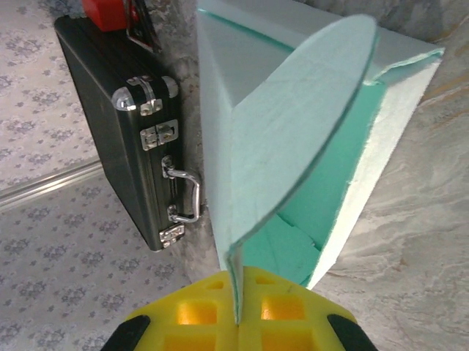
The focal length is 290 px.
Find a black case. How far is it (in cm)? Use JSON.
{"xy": [130, 104], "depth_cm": 25.5}
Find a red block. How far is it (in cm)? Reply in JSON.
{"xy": [106, 14], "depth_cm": 31.3}
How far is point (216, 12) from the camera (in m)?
0.126
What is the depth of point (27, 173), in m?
0.702
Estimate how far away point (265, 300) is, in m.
0.071
